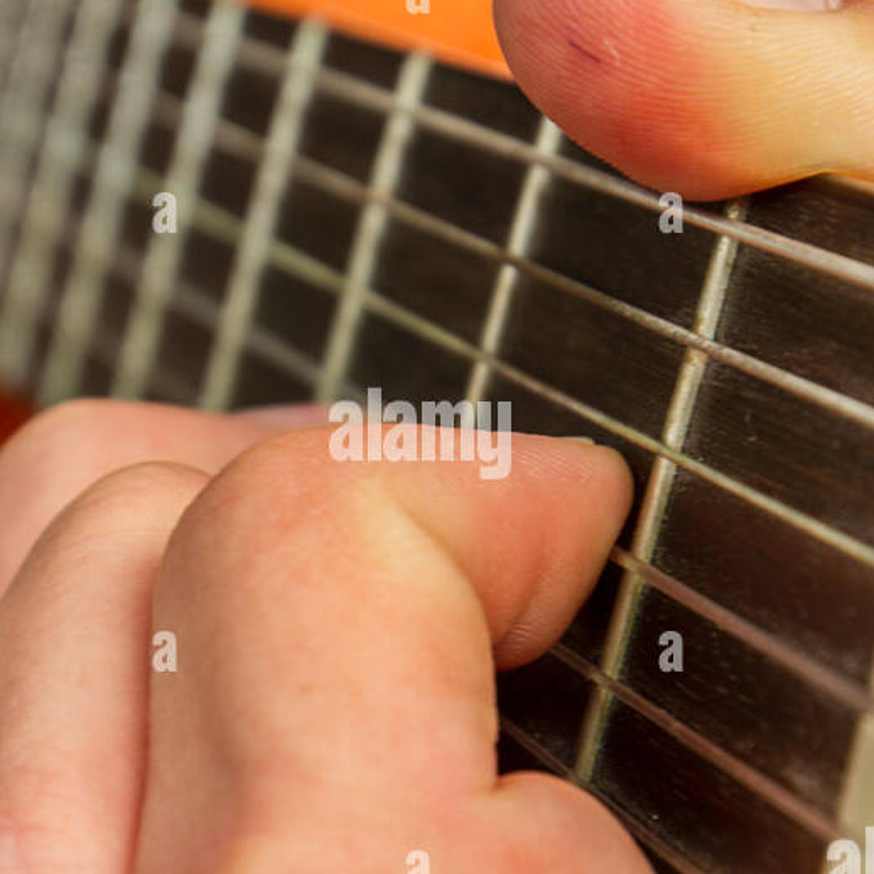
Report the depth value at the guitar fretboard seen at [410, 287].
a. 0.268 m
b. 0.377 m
a.
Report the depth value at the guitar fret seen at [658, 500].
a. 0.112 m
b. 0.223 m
b.
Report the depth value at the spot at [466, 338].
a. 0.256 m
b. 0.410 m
a.
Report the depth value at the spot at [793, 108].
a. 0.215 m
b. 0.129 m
a.
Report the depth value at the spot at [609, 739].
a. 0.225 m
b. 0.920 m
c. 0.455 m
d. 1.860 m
a.
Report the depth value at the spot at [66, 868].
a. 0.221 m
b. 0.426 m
a.
